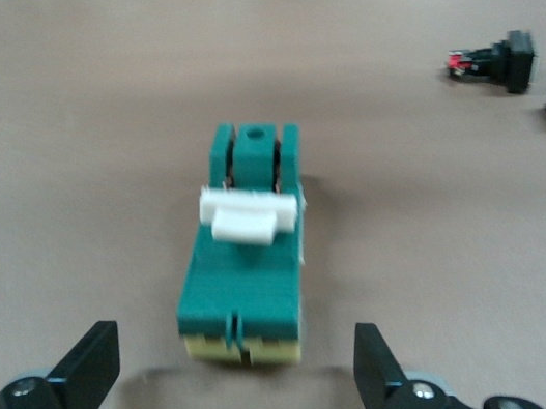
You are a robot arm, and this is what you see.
[request] Where along the depth axis is the white lever near (247, 215), counting from the camera? A rough figure will do. Say it as you would aloud.
[reply] one hundred fifty-seven millimetres
[request] How far is the point at (151, 349) away from the white lever near (247, 215)? A rough figure will do. Say it as you would aloud.
[reply] sixty-six millimetres
[request] In three-dimensional space, how far apart are the point at (410, 400) and the point at (451, 284)? A rough figure will do. Say it as you would aloud.
[reply] ninety millimetres
[request] If I'm looking through this camera, how far away is the point at (151, 349)? A rough figure will do. Say it as you would aloud.
[reply] one hundred sixty-one millimetres
[request] Tell me how far into the scene the point at (90, 134) sits, measured from the camera. A rough figure will do. Say it as you would aloud.
[reply] two hundred eighty-eight millimetres
[request] The point at (372, 216) vs the point at (410, 400), which is nearer the lens?
[reply] the point at (410, 400)
[request] Guess how far the point at (221, 250) is from the lens. A rough figure will do. Say it as you would aloud.
[reply] one hundred sixty millimetres
